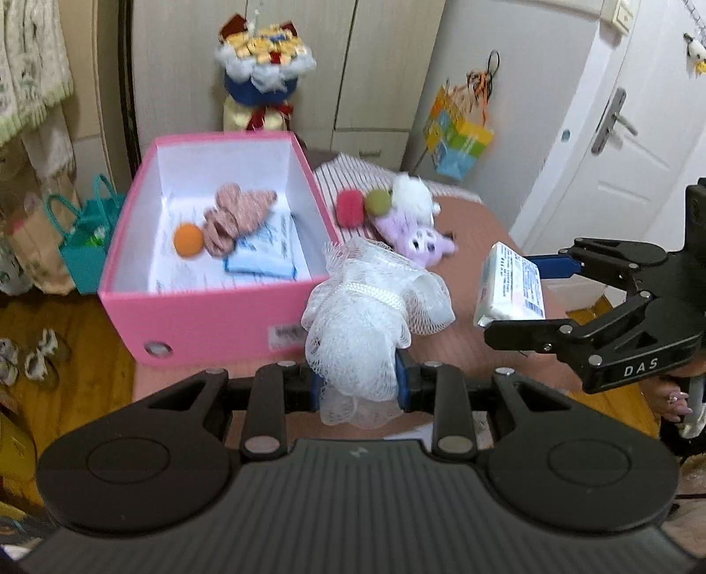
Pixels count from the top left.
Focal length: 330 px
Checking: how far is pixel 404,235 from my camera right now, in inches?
17.2 in.

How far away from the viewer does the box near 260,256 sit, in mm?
371 mm.

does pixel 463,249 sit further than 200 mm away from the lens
Yes.

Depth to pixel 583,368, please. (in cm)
12.7 cm.

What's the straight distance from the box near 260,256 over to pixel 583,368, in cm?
33.5 cm.

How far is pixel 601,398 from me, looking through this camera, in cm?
108.4 cm.

